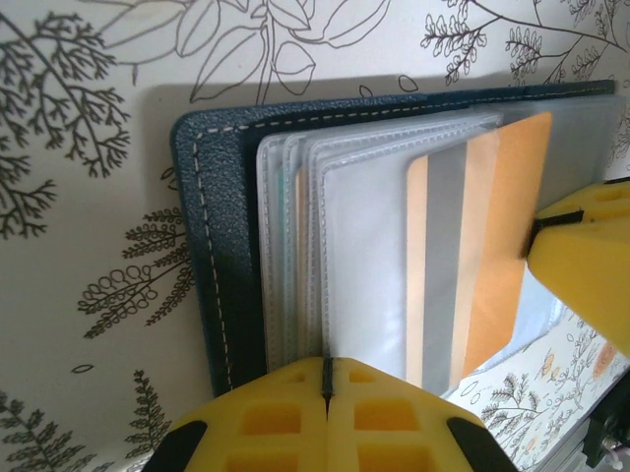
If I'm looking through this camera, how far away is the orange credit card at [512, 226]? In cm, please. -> 11.5 centimeters.
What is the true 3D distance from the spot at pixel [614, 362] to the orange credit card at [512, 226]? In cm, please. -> 26.9 centimeters.
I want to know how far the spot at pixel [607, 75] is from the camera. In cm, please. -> 14.7 centimeters.
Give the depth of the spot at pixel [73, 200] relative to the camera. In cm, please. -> 6.1 centimeters.
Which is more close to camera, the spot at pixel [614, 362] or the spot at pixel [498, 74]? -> The spot at pixel [498, 74].
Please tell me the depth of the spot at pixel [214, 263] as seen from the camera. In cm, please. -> 7.3 centimeters.
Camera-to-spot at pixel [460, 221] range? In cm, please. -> 9.8 centimeters.
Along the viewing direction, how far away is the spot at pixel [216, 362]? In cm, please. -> 8.1 centimeters.
